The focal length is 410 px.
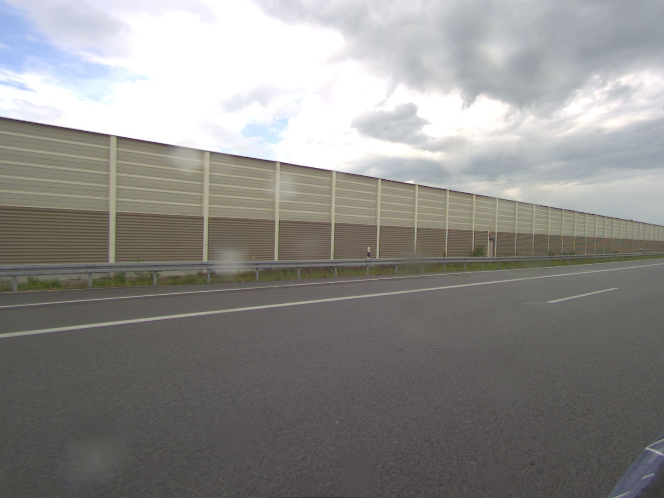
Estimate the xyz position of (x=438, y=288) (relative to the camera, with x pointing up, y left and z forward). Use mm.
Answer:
(-1257, -3574, 13839)

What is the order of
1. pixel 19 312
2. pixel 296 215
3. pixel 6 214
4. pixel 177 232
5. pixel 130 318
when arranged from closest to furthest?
pixel 130 318
pixel 19 312
pixel 6 214
pixel 177 232
pixel 296 215

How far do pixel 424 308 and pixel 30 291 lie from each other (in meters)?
11.3

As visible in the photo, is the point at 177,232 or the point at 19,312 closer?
the point at 19,312

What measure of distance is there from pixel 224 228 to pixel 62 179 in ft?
22.5

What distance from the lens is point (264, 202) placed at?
2154 centimetres

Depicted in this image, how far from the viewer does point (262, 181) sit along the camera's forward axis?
70.2 feet

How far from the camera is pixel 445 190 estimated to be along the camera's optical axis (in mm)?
32248

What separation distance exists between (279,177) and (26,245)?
450 inches

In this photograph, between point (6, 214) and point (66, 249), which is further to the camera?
point (66, 249)

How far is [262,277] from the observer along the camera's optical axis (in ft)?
60.2

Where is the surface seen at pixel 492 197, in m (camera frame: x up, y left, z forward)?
(4.42, -14.43, 37.08)

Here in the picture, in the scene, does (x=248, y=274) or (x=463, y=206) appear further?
(x=463, y=206)

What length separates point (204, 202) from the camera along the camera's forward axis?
63.4ft

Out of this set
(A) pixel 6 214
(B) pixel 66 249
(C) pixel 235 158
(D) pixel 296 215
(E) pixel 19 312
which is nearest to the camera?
(E) pixel 19 312

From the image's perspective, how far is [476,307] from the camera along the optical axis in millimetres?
9661

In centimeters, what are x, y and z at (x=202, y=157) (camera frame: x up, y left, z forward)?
(416, 608, 1924)

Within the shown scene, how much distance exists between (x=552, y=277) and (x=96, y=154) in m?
20.4

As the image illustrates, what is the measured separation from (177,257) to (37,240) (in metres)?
5.23

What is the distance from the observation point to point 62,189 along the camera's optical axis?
1569 centimetres

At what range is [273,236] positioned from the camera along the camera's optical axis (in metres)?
21.8

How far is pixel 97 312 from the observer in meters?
8.59

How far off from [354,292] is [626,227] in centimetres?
7016
